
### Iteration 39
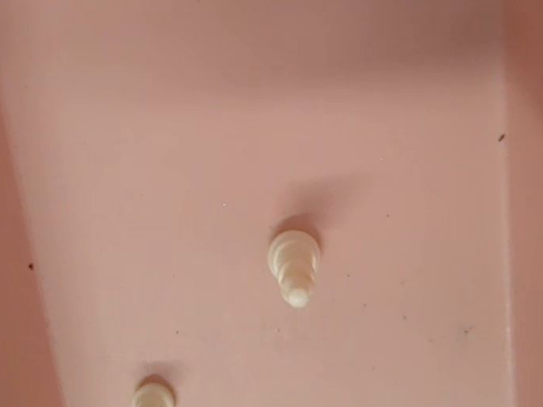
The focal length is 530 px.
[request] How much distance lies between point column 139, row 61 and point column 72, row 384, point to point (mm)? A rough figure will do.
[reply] 117 millimeters

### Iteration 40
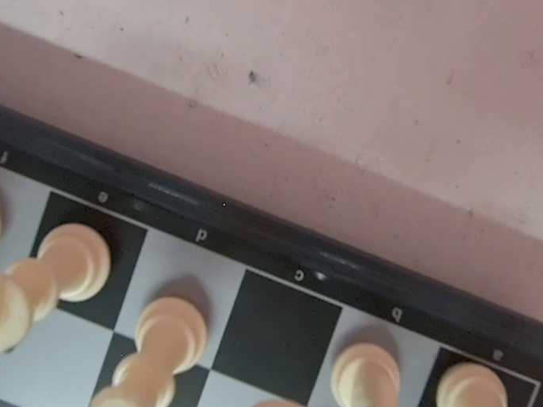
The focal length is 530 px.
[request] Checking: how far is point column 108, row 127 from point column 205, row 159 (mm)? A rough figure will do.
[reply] 30 millimeters
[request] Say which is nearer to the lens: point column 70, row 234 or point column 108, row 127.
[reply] Point column 70, row 234
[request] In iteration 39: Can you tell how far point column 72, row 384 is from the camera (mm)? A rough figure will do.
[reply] 208 millimeters

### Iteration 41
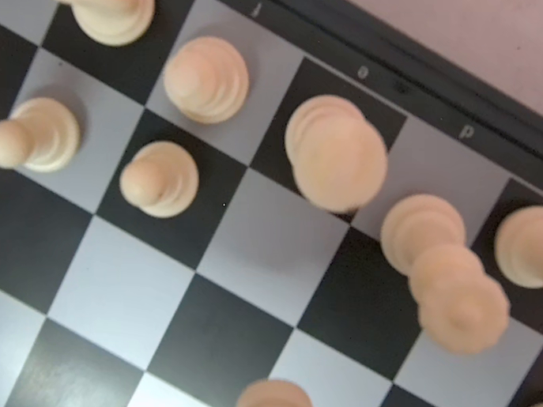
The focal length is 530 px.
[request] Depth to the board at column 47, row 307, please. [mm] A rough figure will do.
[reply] 133 millimeters
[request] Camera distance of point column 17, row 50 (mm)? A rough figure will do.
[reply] 121 millimeters

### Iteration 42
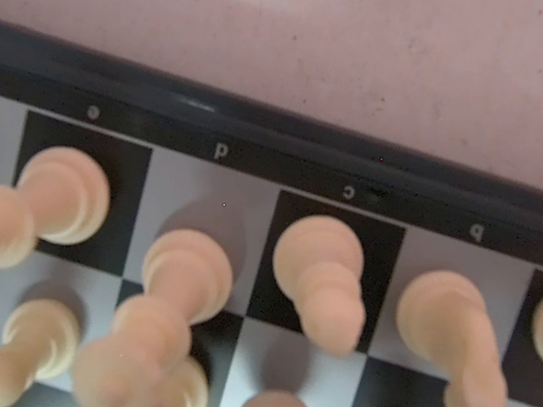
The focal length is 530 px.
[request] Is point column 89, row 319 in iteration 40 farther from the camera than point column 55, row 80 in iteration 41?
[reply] Yes
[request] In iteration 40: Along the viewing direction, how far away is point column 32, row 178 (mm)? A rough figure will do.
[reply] 139 millimeters
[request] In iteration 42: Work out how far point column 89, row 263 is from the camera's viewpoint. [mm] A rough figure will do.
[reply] 115 millimeters
